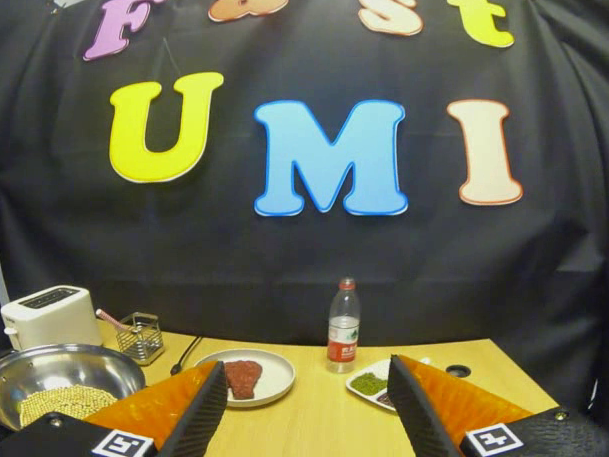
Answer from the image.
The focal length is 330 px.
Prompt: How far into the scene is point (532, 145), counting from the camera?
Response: 630 mm.

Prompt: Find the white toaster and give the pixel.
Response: (50, 315)

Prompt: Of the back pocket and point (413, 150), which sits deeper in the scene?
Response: This photo doesn't show any back pocket.

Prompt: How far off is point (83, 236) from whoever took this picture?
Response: 696 mm.

